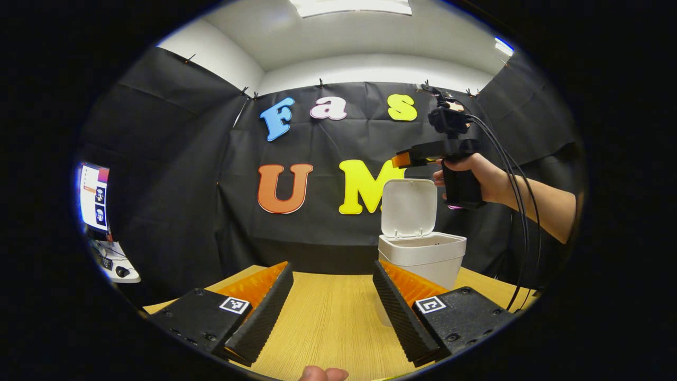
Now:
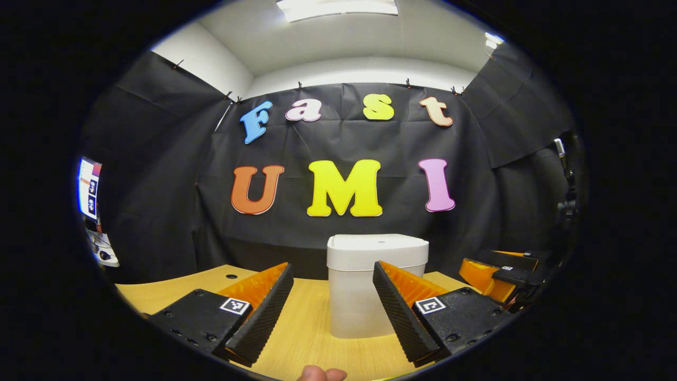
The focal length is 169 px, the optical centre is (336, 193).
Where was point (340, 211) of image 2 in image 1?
[371, 209]
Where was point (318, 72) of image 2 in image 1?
[335, 68]
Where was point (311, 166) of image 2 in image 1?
[341, 165]
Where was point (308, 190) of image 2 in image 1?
[339, 188]
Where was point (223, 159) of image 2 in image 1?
[245, 157]
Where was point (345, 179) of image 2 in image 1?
[375, 178]
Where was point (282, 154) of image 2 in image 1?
[309, 152]
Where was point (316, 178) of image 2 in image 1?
[346, 176]
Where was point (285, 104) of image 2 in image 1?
[308, 101]
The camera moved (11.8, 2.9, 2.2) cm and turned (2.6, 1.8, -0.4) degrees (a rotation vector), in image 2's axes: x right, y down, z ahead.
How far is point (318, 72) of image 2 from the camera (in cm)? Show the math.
Same point in image 1: (335, 68)
Lens distortion: too large to triangulate
Depth by eye ~ 126.2 cm
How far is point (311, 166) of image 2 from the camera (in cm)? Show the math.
Same point in image 1: (341, 165)
Lens distortion: small
With the camera's turn undone = (341, 165) rotated by (-2.6, -1.8, 0.4) degrees = (336, 173)
Parallax in x = 336 - 311 = 25 px
Pixels from centre = 336 - 336 = 0 px
Depth = (focal length * move right - pixels from centre * move ahead) / parallax = (169 * 11.8 - 0 * 2.2) / 25 = (1994.2 - 0) / 25 = 1994.2 / 25 = 79.8 cm
